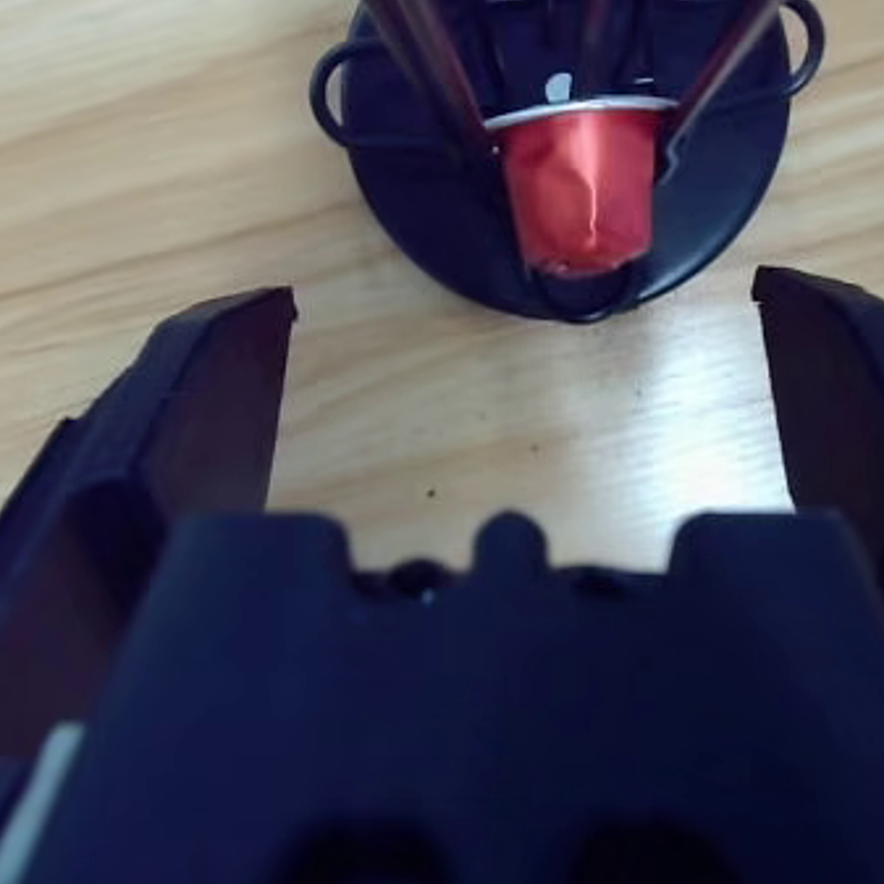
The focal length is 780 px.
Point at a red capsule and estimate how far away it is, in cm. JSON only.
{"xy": [578, 184], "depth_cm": 13.4}
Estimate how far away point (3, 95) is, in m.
0.21
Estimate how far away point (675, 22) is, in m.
0.19
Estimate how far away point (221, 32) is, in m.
0.20
